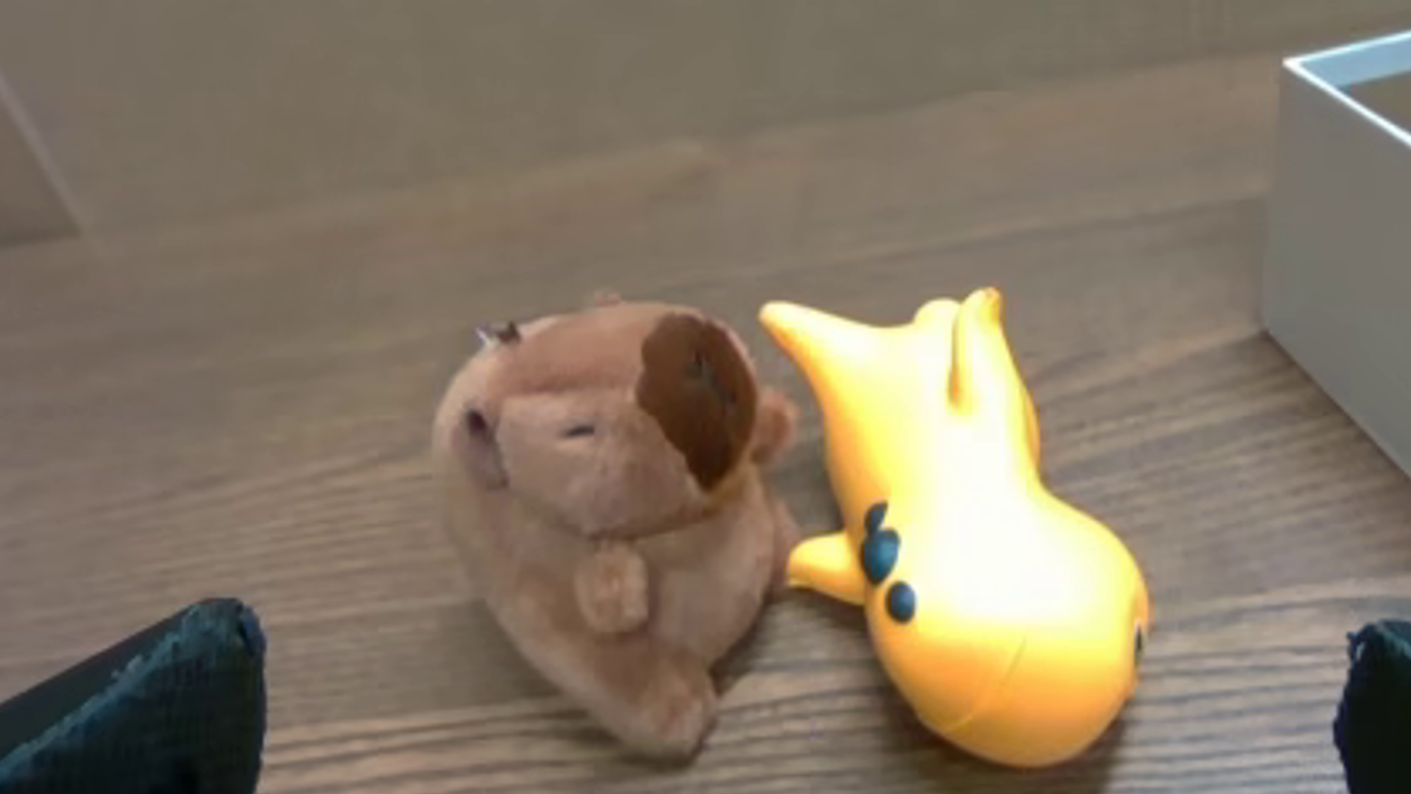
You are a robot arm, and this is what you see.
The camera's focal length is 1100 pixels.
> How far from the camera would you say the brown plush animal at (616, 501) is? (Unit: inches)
~9.7 inches
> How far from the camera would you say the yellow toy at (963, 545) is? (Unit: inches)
~9.6 inches
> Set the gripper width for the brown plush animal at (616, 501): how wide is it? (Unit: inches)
~4.0 inches
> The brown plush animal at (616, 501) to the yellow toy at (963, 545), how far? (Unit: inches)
~3.1 inches
